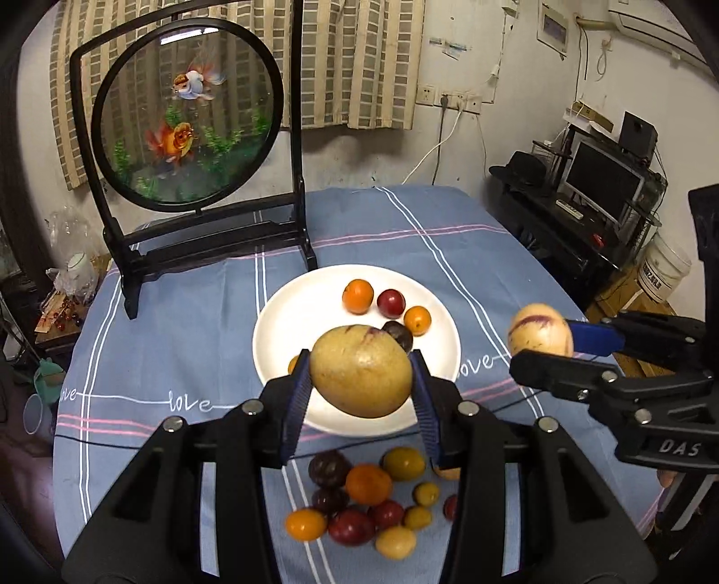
**Moving straight at a fixed speed, which of the yellow fruit near <538, 327> or the orange fruit near <358, 294> would take the camera fewer seconds to touch?**
the yellow fruit

**Suppose the arm on whichever side of the frame is closer handles the blue striped cloth near <183, 357>. Is that the left-side arm?**
yes

**To shift a digital zoom from framing the yellow fruit near <538, 327> to framing the orange fruit near <358, 294>, which horizontal direction must the view pan in the image, left or right?**
left

**Should the operator aim the camera further right or left to frame the blue striped cloth near <183, 357> in the middle?**
left

